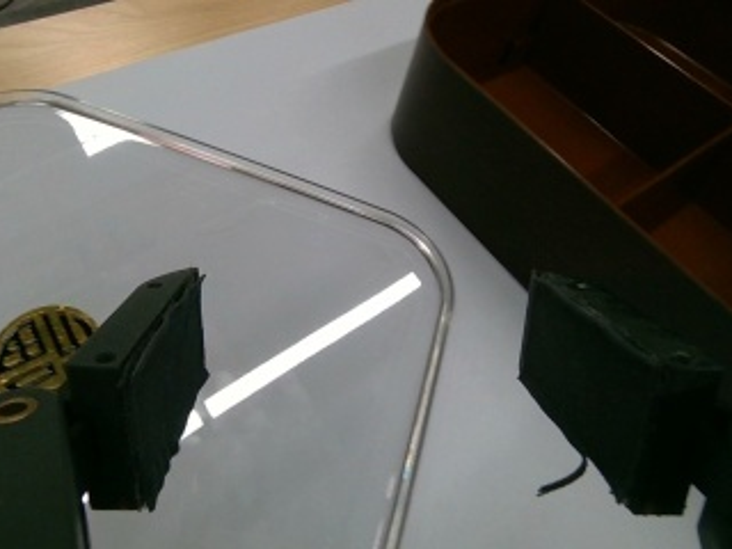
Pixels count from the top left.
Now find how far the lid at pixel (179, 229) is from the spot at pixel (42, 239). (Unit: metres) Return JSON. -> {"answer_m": 0.056}
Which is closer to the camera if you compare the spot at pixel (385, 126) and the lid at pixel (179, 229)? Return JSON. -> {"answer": "lid at pixel (179, 229)"}
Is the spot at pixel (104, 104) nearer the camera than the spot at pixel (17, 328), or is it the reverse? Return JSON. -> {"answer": "spot at pixel (17, 328)"}
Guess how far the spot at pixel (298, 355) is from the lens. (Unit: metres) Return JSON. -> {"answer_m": 0.195}
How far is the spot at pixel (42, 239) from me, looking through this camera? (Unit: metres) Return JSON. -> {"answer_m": 0.196}
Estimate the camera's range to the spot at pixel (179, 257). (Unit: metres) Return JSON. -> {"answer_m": 0.206}
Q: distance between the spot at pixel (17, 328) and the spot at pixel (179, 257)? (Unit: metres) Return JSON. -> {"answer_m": 0.074}
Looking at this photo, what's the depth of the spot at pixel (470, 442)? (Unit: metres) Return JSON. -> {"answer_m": 0.193}
